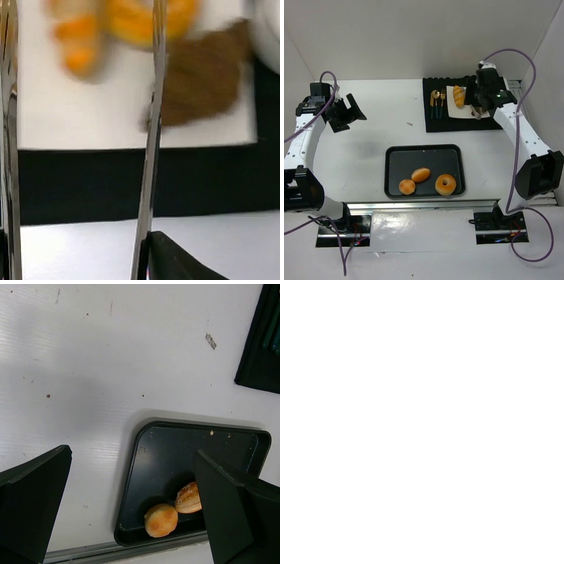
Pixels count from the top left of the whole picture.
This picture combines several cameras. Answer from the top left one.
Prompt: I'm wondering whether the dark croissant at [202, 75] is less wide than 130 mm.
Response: yes

